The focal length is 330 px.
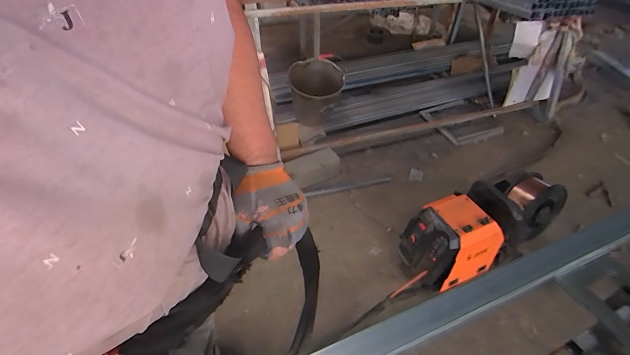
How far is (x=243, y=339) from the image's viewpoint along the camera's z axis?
4.015 feet

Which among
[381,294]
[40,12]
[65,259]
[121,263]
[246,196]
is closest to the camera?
[40,12]

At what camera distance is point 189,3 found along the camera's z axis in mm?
243

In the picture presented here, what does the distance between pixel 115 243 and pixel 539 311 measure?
1.684m

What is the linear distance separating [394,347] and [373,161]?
1.630 m

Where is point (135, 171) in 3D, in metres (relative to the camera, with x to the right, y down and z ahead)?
(-0.130, -0.005, 0.242)

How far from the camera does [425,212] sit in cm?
124.4

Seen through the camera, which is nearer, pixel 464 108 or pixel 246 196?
pixel 246 196

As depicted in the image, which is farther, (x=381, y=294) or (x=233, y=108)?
(x=381, y=294)

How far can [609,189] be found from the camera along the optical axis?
1.903 metres

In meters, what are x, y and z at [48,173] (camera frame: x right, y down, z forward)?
(-0.147, -0.002, 0.184)

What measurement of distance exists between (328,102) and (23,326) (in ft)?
6.129

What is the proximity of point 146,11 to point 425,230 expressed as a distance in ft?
3.917

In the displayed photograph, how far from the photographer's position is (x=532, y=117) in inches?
88.48

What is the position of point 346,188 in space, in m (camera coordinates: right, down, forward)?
(0.171, 0.062, 1.834)

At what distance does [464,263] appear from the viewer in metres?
1.223

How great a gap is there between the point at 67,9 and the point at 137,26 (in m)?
0.042

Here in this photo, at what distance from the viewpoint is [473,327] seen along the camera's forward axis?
4.372 feet

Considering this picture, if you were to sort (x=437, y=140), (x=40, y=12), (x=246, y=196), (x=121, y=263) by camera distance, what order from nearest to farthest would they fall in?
(x=40, y=12), (x=121, y=263), (x=246, y=196), (x=437, y=140)

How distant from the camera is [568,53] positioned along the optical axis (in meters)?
1.926

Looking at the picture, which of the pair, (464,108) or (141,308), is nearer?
(141,308)

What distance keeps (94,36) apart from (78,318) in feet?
0.589

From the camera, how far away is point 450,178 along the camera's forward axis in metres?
1.852
